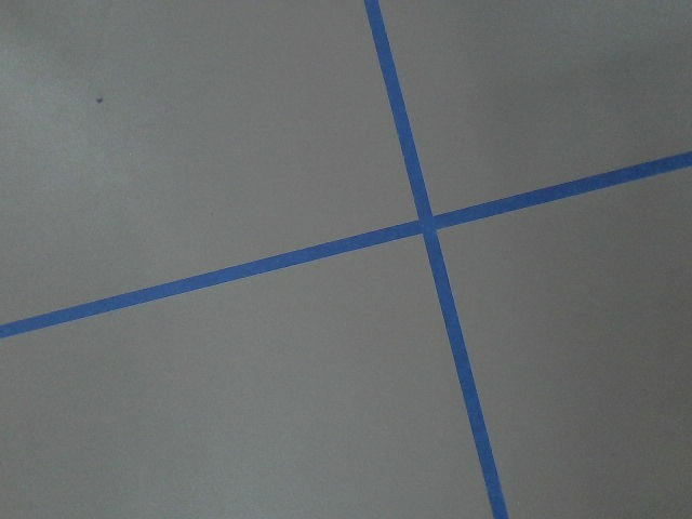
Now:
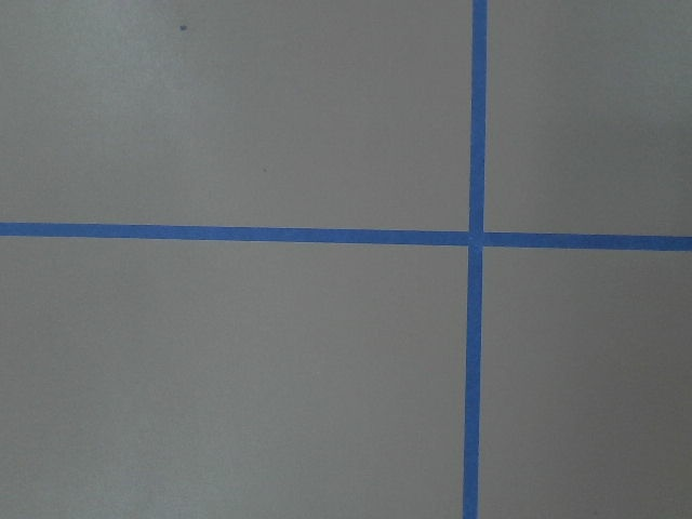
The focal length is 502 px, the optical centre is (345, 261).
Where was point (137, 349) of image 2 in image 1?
[138, 416]
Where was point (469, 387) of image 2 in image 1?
[460, 366]
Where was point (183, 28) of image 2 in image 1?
[99, 101]
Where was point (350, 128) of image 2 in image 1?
[281, 152]
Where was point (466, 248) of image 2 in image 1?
[421, 235]
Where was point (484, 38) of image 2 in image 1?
[384, 33]
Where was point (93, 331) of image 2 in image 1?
[92, 410]
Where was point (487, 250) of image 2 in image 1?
[441, 232]
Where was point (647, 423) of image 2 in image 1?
[637, 355]
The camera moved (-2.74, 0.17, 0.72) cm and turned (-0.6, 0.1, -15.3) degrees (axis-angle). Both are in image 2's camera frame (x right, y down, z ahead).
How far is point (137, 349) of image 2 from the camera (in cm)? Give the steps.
Same point in image 1: (138, 416)
Lens distortion: small
With the camera's turn undone = (138, 416) rotated by (0.6, -0.1, 15.3) degrees = (105, 350)
Parallax in x = 105 − 137 = -32 px
Pixels from centre = 105 − 345 = -240 px
Depth = (focal length × move right − pixels from centre × move ahead) ÷ parallax = (502 × (-2.74) − (-240) × 0.72) ÷ (-32) = (-1375.48 − (-172.8)) ÷ (-32) = -1202.68 ÷ (-32) = 37.6 cm
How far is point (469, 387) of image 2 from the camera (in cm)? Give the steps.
Same point in image 1: (460, 366)
Lens distortion: small
With the camera's turn undone = (460, 366) rotated by (0.6, -0.1, 15.3) degrees = (428, 387)
Parallax in x = 428 − 469 = -41 px
Pixels from centre = 428 − 345 = 83 px
Depth = (focal length × move right − pixels from centre × move ahead) ÷ parallax = (502 × (-2.74) − 83 × 0.72) ÷ (-41) = (-1375.48 − 59.76) ÷ (-41) = -1435.24 ÷ (-41) = 35.0 cm
